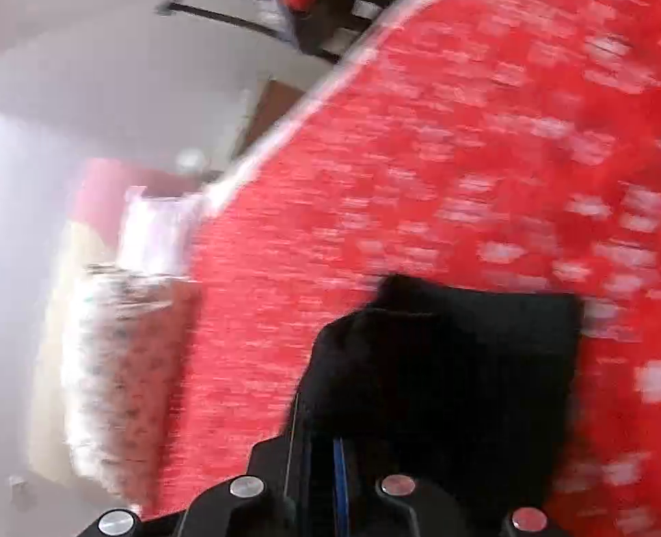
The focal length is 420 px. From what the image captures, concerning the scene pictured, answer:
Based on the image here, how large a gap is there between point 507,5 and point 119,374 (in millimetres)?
1057

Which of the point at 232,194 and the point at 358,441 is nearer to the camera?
the point at 358,441

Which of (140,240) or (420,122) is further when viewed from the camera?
(140,240)

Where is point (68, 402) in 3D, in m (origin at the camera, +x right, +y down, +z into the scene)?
(-0.782, 0.385, 1.031)

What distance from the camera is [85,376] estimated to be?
0.954 m

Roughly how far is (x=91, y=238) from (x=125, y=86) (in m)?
0.693

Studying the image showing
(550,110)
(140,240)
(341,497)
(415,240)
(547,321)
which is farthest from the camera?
(140,240)

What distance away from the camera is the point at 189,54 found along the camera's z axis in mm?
1656

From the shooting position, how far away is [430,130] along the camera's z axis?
0.784 ft

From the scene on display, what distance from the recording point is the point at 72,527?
1472 mm

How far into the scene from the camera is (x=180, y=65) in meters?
1.646

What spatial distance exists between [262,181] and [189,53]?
52.97 inches

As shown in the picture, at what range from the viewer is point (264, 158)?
2.546 feet

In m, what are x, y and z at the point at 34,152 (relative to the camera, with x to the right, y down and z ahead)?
(-1.281, -0.531, 1.460)

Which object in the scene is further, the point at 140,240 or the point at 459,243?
the point at 140,240

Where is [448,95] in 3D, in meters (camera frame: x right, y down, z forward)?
(0.070, -0.103, 0.229)

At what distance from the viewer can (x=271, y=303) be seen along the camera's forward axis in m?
0.457

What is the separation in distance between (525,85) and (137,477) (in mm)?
1183

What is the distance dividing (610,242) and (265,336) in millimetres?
373

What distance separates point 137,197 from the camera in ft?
4.921

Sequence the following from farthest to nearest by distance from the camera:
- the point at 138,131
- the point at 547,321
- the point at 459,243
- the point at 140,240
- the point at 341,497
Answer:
1. the point at 138,131
2. the point at 140,240
3. the point at 459,243
4. the point at 547,321
5. the point at 341,497

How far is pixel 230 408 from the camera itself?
1.630 feet

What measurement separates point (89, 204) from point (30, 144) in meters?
0.447
